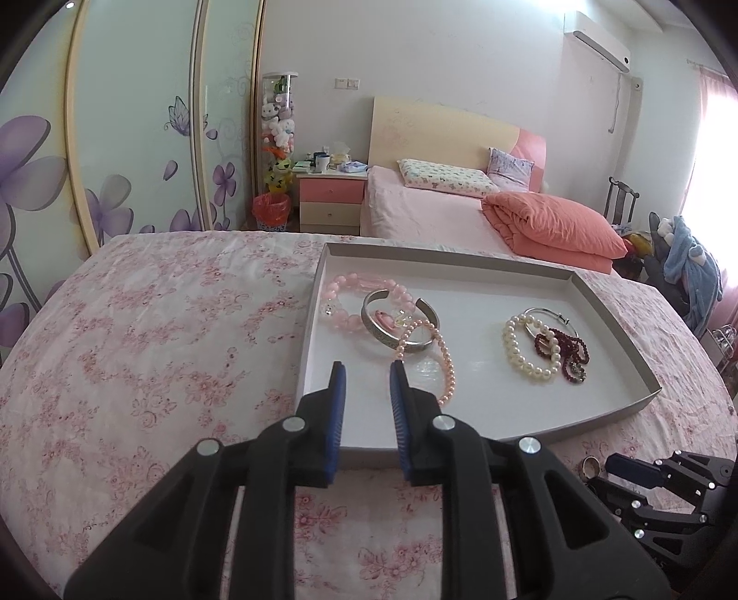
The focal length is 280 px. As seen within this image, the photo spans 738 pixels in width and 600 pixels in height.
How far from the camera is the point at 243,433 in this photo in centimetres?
15.1

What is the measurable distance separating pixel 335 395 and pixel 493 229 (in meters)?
1.414

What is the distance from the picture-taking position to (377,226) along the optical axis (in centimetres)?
122.6

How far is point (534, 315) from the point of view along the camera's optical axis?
272 mm

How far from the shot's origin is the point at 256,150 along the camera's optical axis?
1811 millimetres

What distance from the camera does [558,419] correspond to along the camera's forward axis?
0.565ft

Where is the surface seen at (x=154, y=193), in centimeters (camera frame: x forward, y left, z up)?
(84.2, 86.3, 43.6)

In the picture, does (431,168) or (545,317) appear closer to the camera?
(545,317)

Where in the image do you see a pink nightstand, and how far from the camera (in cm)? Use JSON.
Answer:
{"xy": [330, 199], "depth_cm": 180.2}

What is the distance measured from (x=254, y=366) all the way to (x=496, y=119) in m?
2.370

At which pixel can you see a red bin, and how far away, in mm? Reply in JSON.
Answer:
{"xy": [272, 210], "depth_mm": 1721}

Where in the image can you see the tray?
(614, 416)

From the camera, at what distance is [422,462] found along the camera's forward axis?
6.5 centimetres

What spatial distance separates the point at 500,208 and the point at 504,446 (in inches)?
59.31

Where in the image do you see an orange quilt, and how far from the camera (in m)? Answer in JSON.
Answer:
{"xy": [554, 226], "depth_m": 0.989}

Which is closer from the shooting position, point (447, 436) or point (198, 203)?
point (447, 436)

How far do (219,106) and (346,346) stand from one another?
1.670 meters

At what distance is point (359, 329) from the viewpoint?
0.232 metres

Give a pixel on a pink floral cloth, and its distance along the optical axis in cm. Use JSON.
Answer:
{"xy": [139, 346], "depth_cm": 18.5}

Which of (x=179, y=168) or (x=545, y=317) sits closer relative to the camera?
(x=545, y=317)

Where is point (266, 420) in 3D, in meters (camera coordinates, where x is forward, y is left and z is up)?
(0.161, 0.064, -0.076)

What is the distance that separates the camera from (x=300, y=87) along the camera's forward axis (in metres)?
1.583

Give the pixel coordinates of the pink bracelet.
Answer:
(446,365)
